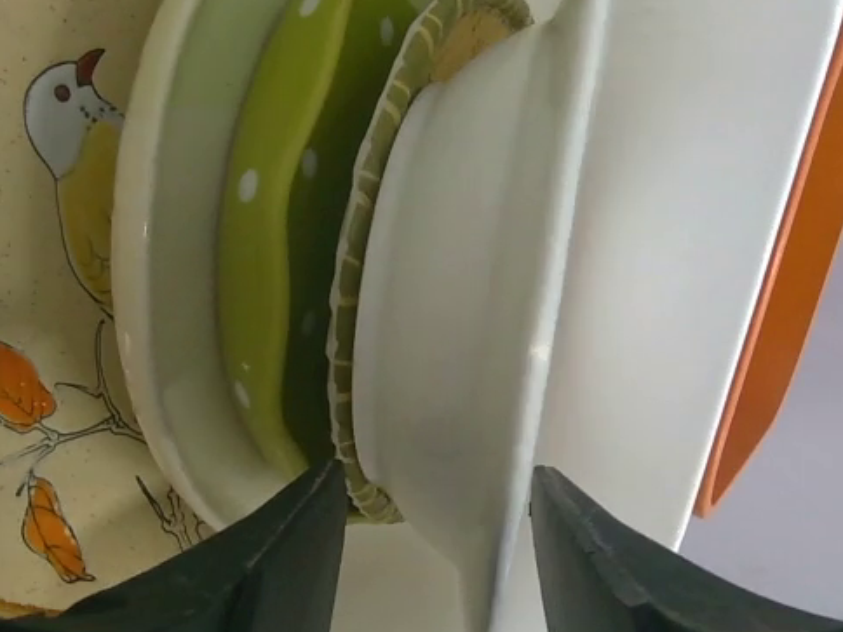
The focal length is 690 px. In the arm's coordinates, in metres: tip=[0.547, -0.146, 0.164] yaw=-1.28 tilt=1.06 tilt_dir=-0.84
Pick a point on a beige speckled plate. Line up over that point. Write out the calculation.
Beige speckled plate: pixel (35, 500)
Going straight down, the gripper lands at: (396, 460)
Gap right in the image ≈ -0.045 m
Gap up in the image ≈ -0.012 m
Image right, in the arm's axes = (cos(yaw), sin(yaw)) = (cos(-1.28), sin(-1.28)) = (0.287, -0.958)
Image up, in the arm's axes = (-sin(yaw), cos(yaw)) = (0.958, 0.287)
Move = gap right * image right + gap up * image up = -0.045 * (0.287, -0.958) + (-0.012) * (0.958, 0.287) = (-0.024, 0.040) m
New position = tip + move = (0.547, -0.146) + (-0.024, 0.040) = (0.523, -0.106) m
Distance to move = sqrt((-0.024)^2 + 0.040^2) = 0.047 m
Lined up to begin with (within 0.02 m)? 0.047 >= 0.02, so no
